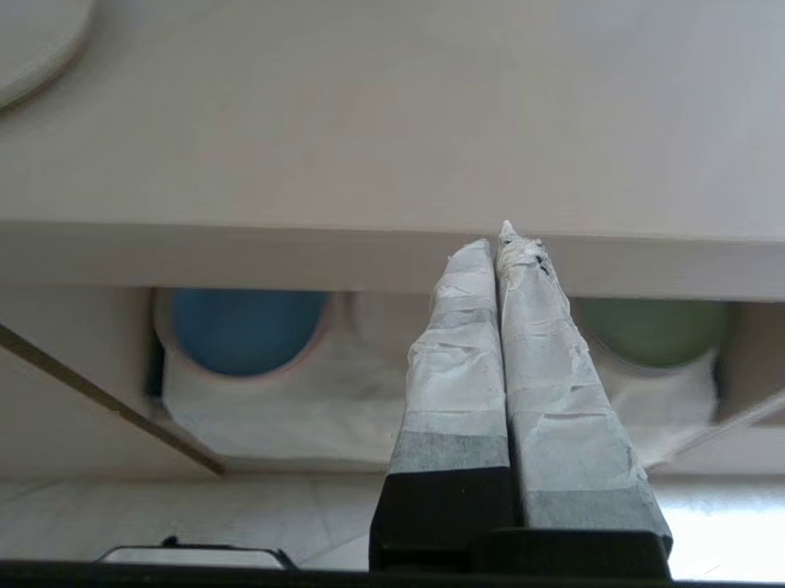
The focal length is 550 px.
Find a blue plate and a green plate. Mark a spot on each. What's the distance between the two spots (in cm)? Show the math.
Blue plate: at (247, 327), depth ~ 72.8 cm
Green plate: at (657, 327), depth ~ 76.1 cm
Gap across the image ~ 55.8 cm
Depth gap = 76.1 - 72.8 = 3.3 cm
Distance = sqrt(gap across the image**2 + depth gap**2) = sqrt(55.8**2 + 3.3**2) = 55.9 cm
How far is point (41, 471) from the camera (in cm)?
95.7
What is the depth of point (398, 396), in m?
0.717
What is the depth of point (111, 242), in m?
0.325
